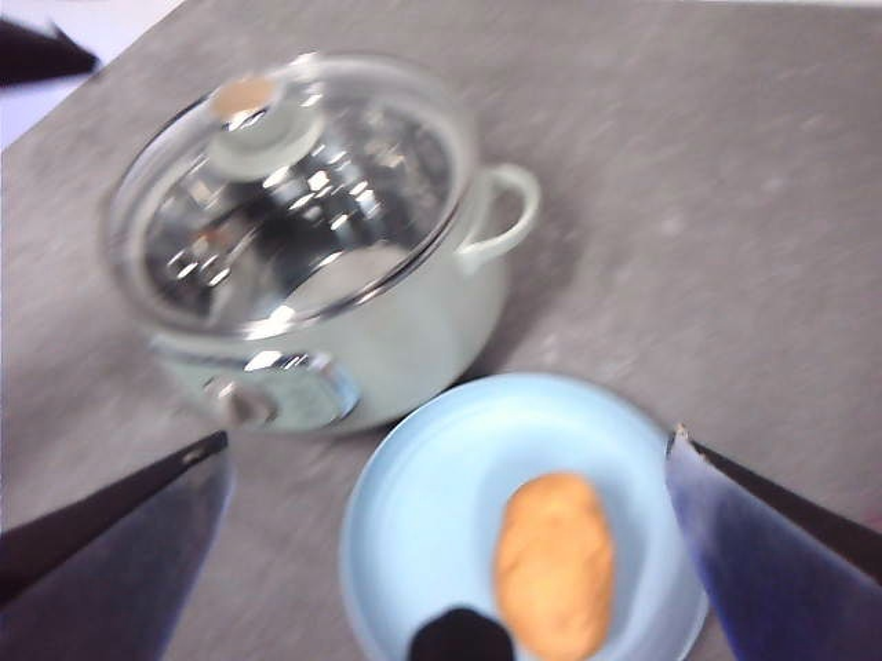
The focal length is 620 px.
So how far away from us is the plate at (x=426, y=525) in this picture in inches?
14.9 inches
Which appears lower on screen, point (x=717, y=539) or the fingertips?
point (x=717, y=539)
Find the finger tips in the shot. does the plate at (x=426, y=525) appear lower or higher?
lower
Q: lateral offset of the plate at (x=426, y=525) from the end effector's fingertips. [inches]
left by 0.6 inches
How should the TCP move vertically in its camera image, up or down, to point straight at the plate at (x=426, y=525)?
down
